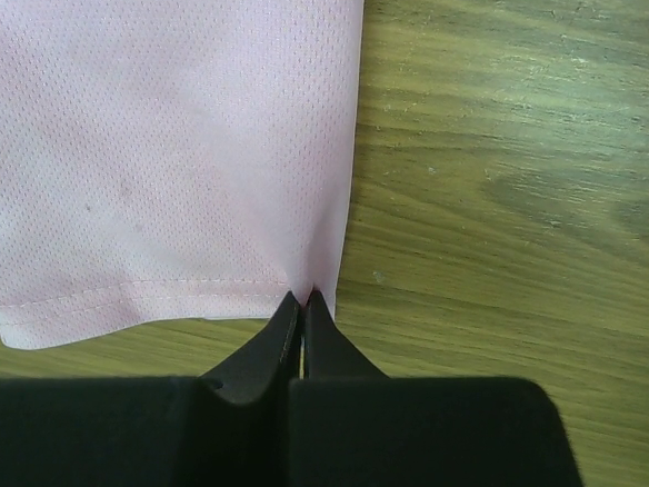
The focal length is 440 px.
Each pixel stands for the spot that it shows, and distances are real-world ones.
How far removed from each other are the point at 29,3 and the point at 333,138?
0.079 meters

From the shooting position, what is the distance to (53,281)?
0.477ft

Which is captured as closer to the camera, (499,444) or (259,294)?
(499,444)

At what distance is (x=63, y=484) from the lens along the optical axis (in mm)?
29

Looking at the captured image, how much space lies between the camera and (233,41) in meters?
0.102

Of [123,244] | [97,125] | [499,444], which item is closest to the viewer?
[499,444]

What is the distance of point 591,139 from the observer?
10.7cm

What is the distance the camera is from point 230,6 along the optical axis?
9.7 cm

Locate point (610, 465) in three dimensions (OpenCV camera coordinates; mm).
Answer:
(128, 99, 193)

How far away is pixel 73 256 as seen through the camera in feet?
0.464

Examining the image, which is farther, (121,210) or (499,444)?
(121,210)

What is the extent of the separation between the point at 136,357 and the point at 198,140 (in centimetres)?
12.3

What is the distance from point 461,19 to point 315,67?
34 mm

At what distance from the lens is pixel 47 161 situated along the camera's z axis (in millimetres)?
124

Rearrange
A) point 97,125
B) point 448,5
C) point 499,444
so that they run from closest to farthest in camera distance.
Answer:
point 499,444 → point 448,5 → point 97,125

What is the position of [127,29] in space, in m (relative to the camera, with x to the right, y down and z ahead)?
(-0.047, -0.051, 0.103)

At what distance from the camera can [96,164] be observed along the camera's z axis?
0.124 metres

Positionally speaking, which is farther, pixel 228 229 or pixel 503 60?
pixel 228 229

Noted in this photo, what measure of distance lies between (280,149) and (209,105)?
0.070 feet

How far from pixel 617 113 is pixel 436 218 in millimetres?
50

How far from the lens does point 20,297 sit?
14.6cm

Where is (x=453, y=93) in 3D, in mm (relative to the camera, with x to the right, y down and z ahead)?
(31, -36, 105)

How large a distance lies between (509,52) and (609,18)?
2.0 cm
